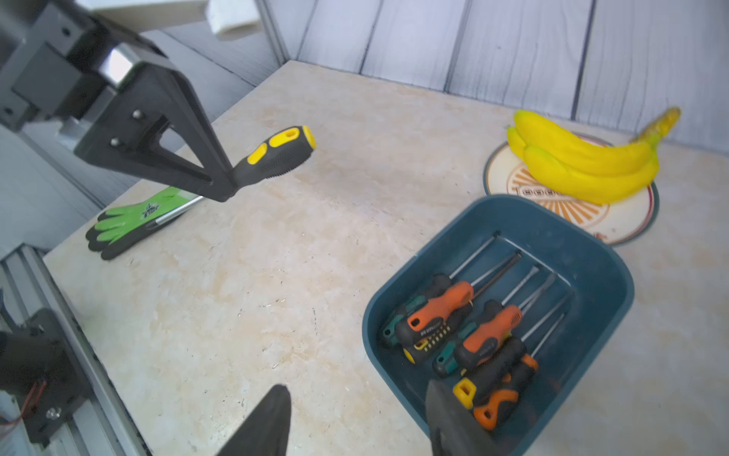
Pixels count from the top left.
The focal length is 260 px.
1. If a crop mistakenly cut the part of the dark teal storage box near [558, 246] out of the photo, which half was kept, right or left?
Options: right | left
left
2. In standard image coordinates, is the x value of the dark teal storage box near [558, 246] less than half the image width?
Options: yes | no
no
